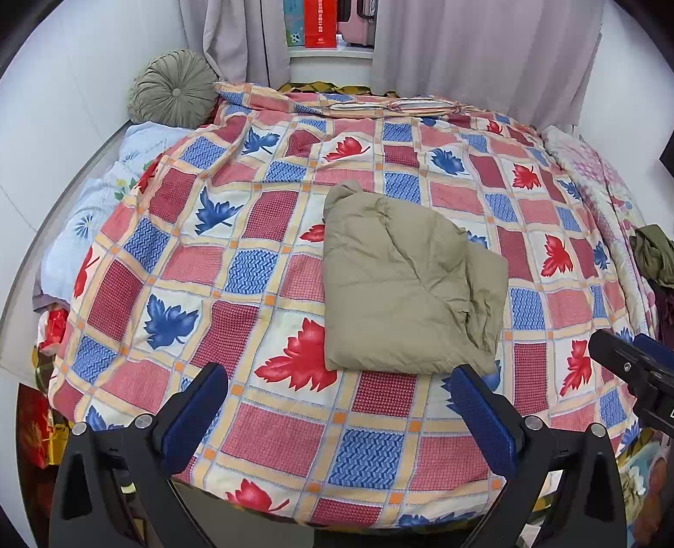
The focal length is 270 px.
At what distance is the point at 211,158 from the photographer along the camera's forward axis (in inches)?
23.43

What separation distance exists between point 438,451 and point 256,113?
1.016 m

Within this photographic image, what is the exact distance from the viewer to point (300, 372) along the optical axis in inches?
16.16

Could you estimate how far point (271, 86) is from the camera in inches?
37.47

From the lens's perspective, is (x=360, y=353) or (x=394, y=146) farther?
(x=394, y=146)

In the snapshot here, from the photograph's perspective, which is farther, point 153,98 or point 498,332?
point 153,98

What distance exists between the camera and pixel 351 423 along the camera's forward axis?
1.189 feet

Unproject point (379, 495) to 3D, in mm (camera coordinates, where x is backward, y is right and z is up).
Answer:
(-286, 63, -323)

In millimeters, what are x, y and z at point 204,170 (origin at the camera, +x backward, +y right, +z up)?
(-575, -330, 264)

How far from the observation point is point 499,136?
0.786m

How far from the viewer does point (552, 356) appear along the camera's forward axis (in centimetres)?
40.8

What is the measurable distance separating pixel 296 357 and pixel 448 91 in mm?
1116

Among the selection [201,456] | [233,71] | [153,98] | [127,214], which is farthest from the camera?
[233,71]

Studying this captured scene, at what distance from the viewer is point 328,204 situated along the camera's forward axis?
20.04 inches

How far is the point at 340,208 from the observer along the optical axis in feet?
1.537

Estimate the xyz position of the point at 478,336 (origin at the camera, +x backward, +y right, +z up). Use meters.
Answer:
(-0.369, 0.223, -0.096)

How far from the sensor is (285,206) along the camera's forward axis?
58.7cm

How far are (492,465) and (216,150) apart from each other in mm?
775

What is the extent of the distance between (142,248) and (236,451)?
1.473 ft

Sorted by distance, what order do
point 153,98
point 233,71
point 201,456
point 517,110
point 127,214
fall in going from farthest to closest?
1. point 517,110
2. point 233,71
3. point 153,98
4. point 127,214
5. point 201,456

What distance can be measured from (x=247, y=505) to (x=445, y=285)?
1.530ft

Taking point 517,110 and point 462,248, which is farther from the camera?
point 517,110

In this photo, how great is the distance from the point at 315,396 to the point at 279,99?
87.9 cm
